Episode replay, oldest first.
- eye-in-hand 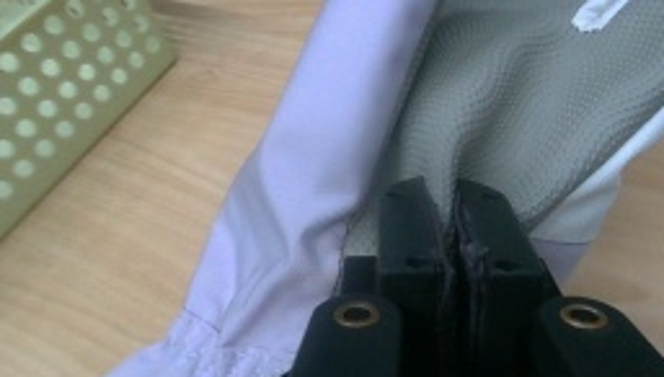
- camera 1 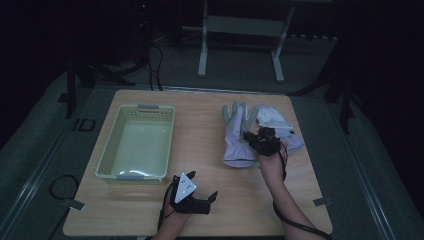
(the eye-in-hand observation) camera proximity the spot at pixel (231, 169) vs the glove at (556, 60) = glove at (556, 60)
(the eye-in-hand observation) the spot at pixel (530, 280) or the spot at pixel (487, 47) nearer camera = spot at pixel (530, 280)
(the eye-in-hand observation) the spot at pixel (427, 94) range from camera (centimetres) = 12.6
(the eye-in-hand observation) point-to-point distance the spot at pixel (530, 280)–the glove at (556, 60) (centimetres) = 7.1
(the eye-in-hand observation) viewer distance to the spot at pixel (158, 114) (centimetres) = 34.8
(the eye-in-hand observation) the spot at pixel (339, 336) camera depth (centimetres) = 6.7
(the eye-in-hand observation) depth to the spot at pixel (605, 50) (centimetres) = 12.3
